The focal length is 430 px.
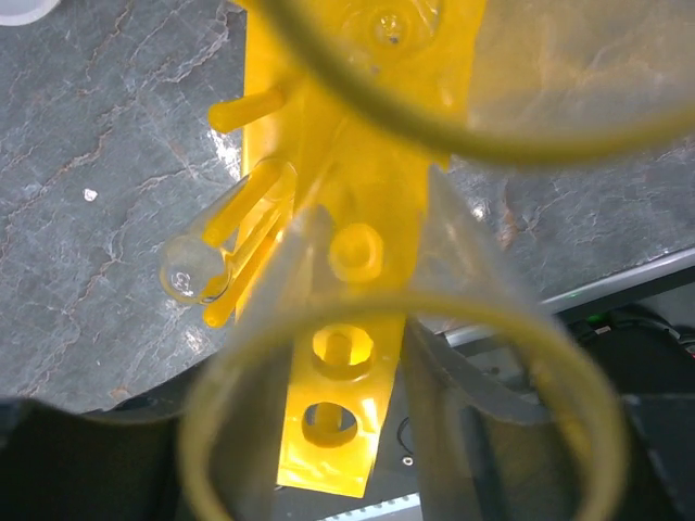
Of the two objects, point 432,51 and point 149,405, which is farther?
point 432,51

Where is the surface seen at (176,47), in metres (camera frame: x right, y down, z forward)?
(-0.073, -0.092, 0.181)

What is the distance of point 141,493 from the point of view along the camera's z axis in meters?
0.051

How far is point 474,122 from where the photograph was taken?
0.187 meters

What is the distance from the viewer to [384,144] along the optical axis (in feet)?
0.359

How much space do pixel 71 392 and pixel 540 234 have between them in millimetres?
298

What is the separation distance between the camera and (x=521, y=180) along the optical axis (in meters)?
0.198

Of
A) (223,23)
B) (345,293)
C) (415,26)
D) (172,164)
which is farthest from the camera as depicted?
(172,164)

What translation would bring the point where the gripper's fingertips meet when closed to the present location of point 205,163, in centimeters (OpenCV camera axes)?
(-6.5, -6.8, 5.3)

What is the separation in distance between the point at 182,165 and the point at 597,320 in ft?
0.723

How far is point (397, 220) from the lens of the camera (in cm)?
11.5

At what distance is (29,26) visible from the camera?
0.592 ft

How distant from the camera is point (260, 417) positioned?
104mm

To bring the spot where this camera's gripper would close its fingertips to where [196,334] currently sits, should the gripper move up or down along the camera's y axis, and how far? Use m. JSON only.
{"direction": "down", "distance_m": 0.022}

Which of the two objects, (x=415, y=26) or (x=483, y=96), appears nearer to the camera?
(x=415, y=26)

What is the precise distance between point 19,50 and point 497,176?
22.2 centimetres

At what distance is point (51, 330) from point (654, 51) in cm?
33.7

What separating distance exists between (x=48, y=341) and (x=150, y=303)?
0.076 m

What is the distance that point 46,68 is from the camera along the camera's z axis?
187 millimetres

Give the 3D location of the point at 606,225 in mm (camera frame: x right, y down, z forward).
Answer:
(127, -18, 205)

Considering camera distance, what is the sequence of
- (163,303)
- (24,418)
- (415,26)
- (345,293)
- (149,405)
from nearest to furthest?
1. (24,418)
2. (149,405)
3. (415,26)
4. (345,293)
5. (163,303)

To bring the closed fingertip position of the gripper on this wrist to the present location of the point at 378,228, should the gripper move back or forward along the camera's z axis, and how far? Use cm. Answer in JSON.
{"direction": "back", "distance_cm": 3.4}

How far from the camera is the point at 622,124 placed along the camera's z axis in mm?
185

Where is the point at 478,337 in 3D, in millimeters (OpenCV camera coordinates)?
(74, 42, 236)

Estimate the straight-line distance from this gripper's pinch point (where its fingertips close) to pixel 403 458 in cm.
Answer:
17.2

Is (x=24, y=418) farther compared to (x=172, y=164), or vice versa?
(x=172, y=164)

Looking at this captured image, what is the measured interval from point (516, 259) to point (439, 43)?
0.142m
